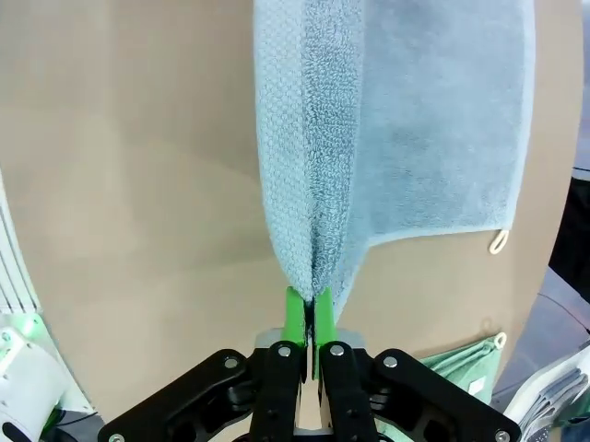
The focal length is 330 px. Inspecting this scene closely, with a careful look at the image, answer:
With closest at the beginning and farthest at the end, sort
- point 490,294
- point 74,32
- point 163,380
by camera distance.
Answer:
point 74,32, point 163,380, point 490,294

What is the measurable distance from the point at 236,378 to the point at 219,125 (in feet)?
0.597

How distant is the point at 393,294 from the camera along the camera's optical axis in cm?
31.6

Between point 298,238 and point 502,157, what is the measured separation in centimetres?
25.6

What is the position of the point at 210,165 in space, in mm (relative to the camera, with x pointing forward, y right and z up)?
(236, -63, 47)

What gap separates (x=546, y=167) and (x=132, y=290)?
44.1 centimetres

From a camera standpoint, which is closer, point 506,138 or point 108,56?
point 108,56

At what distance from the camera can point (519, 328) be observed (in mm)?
403

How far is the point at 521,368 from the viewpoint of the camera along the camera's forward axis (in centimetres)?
203.6

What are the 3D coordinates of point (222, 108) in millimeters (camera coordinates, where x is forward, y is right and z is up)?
(221, -52, 85)

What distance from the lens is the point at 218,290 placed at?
0.916 ft

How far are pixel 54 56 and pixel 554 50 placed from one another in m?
0.464

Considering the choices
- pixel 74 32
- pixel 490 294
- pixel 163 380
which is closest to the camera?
pixel 74 32

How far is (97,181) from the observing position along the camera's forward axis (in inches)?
8.79

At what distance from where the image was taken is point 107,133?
0.211m

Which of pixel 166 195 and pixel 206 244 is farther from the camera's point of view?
pixel 206 244

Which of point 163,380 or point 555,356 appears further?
point 555,356

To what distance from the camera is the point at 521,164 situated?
0.285 meters

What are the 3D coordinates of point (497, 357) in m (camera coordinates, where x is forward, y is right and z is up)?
(0.383, 0.279, -0.180)

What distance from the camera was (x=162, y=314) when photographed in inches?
11.02

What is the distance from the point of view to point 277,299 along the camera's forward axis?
293 millimetres

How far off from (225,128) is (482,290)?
0.326 m

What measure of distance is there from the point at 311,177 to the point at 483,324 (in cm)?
36.7
